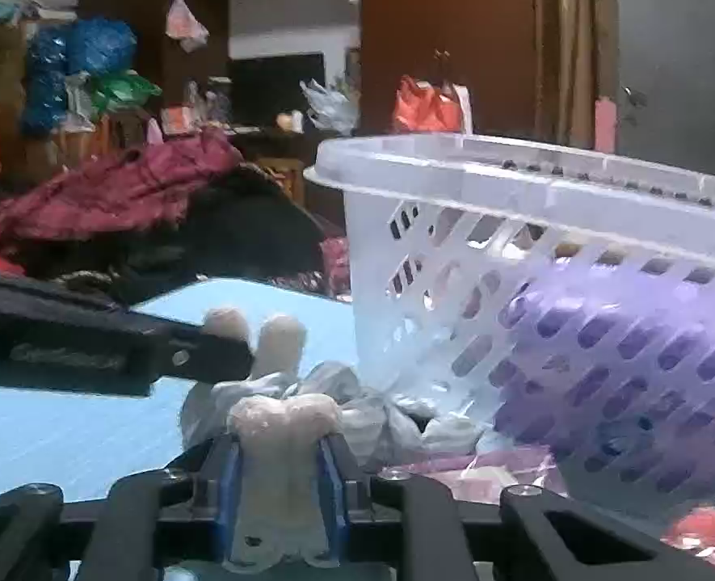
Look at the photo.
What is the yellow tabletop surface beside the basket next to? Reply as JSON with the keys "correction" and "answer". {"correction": "The surface is light blue, not yellow.", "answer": "It is next to a translucent slotted plastic basket."}
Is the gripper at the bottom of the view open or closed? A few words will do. Closed, pale tips together
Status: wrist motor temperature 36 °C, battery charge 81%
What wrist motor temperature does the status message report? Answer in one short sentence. The wrist motor temperature is 36 °C.
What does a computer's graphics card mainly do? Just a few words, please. Renders images for display
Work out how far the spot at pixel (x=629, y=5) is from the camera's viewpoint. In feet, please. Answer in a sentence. Measured from the camera, the spot at pixel (x=629, y=5) is 7.3 feet away.
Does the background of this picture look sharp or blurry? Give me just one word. Blurry
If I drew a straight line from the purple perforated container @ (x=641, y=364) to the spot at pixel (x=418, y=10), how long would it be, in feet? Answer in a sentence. The purple perforated container @ (x=641, y=364) and the spot at pixel (x=418, y=10) sit about 8.1 feet from each other.
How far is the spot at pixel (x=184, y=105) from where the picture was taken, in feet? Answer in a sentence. The estimated depth of the spot at pixel (x=184, y=105) from the camera is 10.3 feet.
